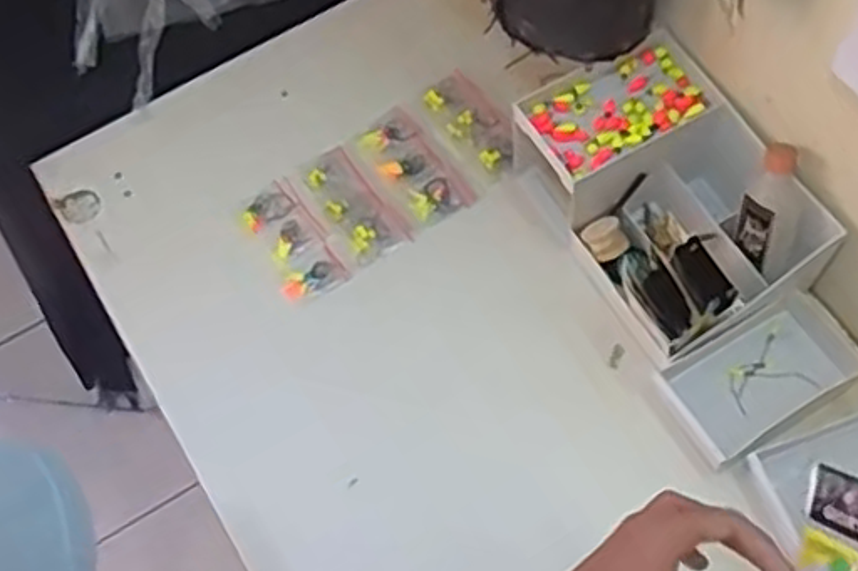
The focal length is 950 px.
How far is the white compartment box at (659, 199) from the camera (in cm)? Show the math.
Edge pixels: (580, 68), (762, 308)
Physical span ≈ 23.7 cm
Span in the image = √((762 - 580)² + (308 - 68)²) = 301 px
Depth = focal length · physical span / span in the image = 950 · 23.7 / 301 = 74.8 cm
